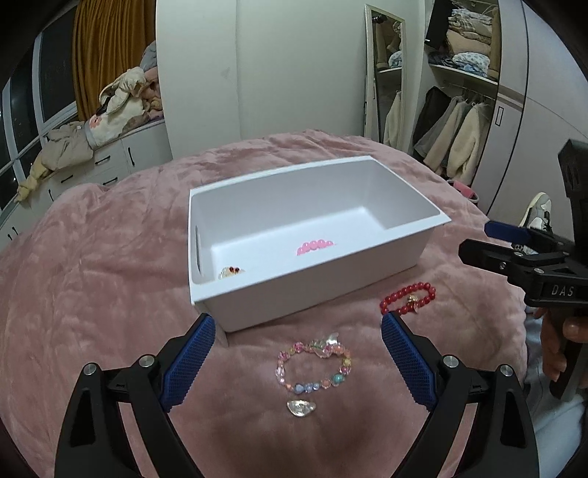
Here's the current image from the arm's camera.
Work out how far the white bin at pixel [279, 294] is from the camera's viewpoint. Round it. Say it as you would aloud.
Twenty-one centimetres.

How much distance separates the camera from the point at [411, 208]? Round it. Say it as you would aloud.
Twenty-eight centimetres.

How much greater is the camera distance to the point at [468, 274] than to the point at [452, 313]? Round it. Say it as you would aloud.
Four centimetres.

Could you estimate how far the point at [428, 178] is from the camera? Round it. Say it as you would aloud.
Forty-five centimetres.

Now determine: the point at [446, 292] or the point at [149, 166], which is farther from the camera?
The point at [149, 166].

